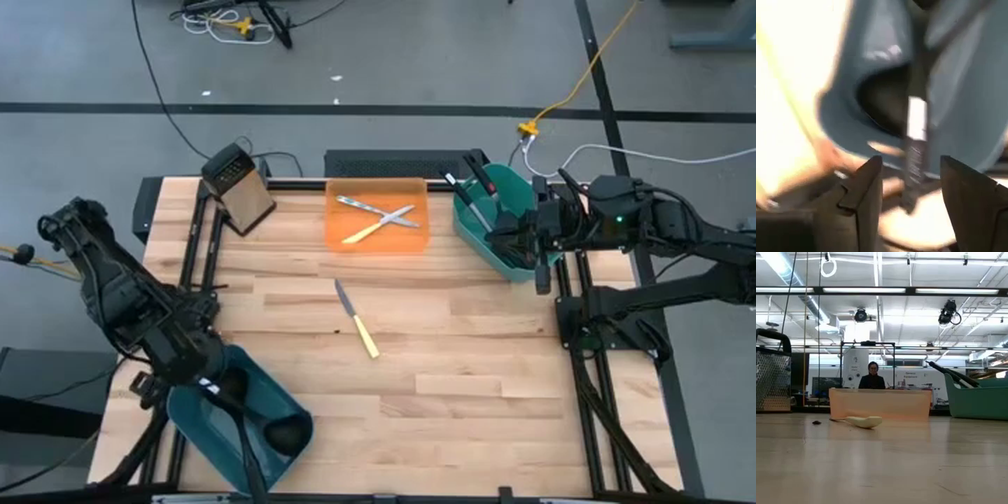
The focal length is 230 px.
How far should I advance the hand so its fingertips are level with the black ladle handle at [915, 136]? Answer in cm.
Answer: About 9.7 cm.
Relative to where the hand is now, is the black ladle handle at [915, 136] left or right?
Answer: Right.
